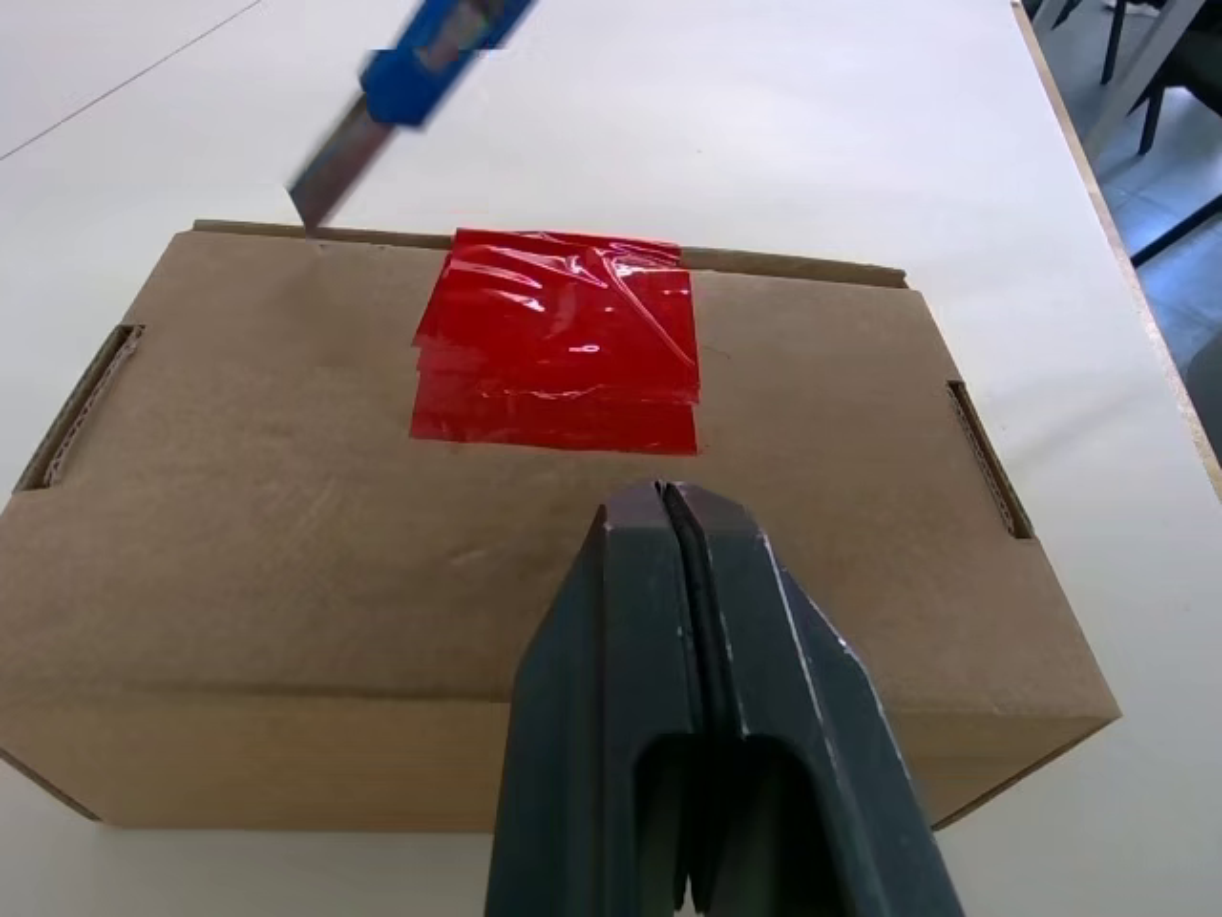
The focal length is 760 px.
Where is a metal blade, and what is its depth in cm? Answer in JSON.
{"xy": [329, 176], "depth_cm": 15.4}
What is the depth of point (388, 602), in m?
0.099
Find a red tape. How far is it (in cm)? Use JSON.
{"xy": [560, 341], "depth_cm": 13.7}
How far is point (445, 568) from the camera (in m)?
0.104
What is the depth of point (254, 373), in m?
0.126
